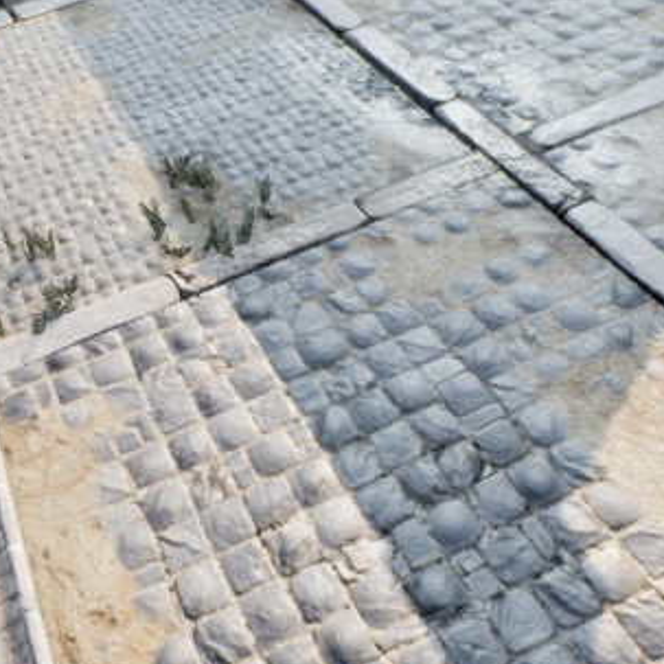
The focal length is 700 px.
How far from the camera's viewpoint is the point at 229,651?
323 cm

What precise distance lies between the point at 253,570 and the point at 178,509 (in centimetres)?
51

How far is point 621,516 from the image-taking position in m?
3.69

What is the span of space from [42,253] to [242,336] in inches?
68.7

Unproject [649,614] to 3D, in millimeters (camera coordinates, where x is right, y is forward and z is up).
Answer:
(1354, 3412, -1239)

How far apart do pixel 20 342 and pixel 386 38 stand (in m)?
4.21

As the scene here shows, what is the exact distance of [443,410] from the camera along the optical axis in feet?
13.3

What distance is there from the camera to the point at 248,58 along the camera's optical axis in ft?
21.1

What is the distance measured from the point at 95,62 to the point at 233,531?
4996 millimetres

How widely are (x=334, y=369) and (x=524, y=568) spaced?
1.43m

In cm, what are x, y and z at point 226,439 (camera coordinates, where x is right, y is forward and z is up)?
(-62, 391, -60)

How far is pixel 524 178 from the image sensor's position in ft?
16.9

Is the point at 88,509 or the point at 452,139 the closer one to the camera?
the point at 88,509

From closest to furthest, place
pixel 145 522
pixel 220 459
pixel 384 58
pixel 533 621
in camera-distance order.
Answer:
pixel 533 621 → pixel 145 522 → pixel 220 459 → pixel 384 58

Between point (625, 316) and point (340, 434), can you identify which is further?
point (625, 316)

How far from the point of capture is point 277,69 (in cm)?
629

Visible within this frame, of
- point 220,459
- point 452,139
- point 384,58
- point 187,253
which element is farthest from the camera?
point 384,58

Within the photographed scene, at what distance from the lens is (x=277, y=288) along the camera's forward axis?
181 inches

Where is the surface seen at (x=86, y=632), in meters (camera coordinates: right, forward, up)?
(-1.19, 3.25, -1.44)

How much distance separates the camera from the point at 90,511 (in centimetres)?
363

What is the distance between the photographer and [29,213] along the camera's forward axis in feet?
16.9

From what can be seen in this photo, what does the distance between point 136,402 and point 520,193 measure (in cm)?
301

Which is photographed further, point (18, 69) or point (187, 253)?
point (18, 69)
